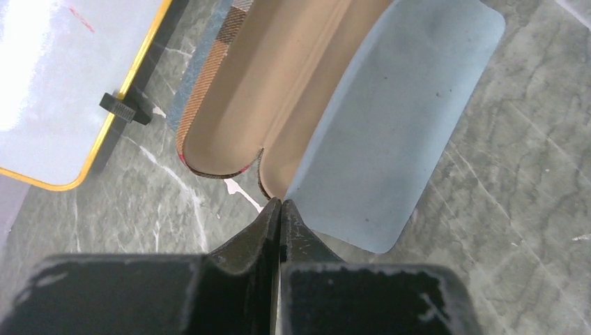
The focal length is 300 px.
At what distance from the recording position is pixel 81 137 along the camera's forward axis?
28.0 cm

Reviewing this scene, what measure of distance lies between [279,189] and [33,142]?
244mm

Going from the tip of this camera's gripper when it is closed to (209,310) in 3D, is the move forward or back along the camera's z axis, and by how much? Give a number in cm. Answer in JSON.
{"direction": "back", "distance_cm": 11.2}

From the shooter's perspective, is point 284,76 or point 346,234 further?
point 284,76

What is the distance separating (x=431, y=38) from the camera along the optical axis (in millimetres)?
149

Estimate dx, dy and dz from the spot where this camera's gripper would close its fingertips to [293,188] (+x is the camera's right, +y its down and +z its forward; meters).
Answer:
(0.006, -0.008, 0.009)

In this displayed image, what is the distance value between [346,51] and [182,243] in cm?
19.3

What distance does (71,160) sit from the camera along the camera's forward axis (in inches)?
11.24

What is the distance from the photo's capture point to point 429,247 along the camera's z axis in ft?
0.52

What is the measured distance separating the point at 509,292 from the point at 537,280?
0.042 ft

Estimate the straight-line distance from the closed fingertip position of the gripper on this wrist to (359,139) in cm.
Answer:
5.2

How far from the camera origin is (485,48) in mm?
153

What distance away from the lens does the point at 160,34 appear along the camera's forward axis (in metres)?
0.29

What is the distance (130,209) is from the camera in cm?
28.7

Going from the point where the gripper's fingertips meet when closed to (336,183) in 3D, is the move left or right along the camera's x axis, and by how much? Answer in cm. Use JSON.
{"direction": "right", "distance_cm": 2.8}

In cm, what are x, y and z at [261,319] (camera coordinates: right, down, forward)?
(-0.7, 3.1, 6.2)

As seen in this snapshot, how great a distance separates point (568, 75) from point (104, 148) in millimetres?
378

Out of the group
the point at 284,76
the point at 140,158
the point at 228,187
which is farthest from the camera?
the point at 140,158

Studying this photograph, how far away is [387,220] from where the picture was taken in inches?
6.47

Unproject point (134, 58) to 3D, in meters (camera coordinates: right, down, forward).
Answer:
(-0.143, -0.099, 0.267)

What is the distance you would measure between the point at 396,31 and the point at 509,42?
0.06m

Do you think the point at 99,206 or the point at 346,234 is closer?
the point at 346,234

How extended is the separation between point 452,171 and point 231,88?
128mm

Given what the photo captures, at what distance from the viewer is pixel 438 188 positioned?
0.16 metres

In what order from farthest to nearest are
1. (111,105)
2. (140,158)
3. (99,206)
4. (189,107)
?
(99,206), (140,158), (111,105), (189,107)

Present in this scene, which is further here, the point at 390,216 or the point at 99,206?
the point at 99,206

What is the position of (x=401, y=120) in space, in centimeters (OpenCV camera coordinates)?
(5.5, -2.5, 15.6)
